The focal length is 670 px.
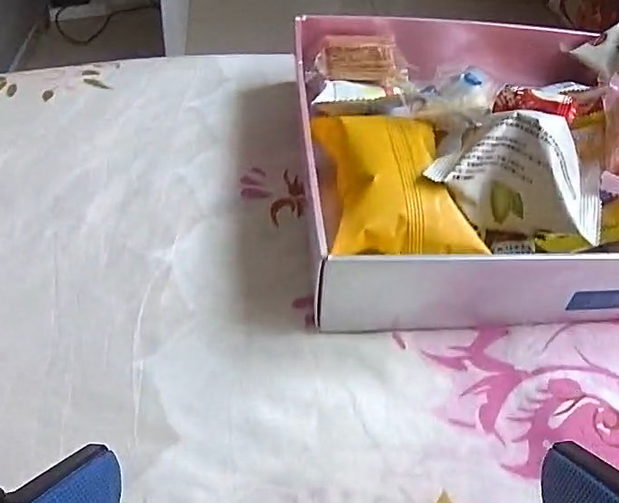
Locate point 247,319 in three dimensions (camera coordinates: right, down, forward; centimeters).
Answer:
(-2.7, 3.0, 29.4)

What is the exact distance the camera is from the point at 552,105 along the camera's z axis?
30.4 centimetres

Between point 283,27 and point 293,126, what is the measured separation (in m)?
0.78

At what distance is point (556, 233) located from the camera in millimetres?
273

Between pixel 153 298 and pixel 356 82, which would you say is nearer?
pixel 153 298

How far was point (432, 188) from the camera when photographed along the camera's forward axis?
0.28 meters

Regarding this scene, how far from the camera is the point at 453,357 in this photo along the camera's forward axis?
28.2 cm

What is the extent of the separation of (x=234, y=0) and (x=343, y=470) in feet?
3.55

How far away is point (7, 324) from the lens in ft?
0.94

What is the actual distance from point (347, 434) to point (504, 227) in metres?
0.12

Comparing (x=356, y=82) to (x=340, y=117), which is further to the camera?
(x=356, y=82)

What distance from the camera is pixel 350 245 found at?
275mm

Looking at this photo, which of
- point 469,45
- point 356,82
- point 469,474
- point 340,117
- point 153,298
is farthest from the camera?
point 469,45

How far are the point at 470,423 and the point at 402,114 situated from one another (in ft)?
0.52

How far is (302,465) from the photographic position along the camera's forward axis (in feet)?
0.81

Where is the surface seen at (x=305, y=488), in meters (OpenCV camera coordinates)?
(-0.002, 0.088, 0.241)

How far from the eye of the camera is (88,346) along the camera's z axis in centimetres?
28.0

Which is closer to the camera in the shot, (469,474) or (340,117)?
(469,474)

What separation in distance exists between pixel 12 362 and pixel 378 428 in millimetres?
160

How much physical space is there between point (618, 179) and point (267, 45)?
0.86 meters

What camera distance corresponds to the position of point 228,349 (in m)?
0.28

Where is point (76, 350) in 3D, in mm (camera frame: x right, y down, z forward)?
(-102, 42, 279)

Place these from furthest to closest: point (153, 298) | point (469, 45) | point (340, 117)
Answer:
point (469, 45)
point (340, 117)
point (153, 298)
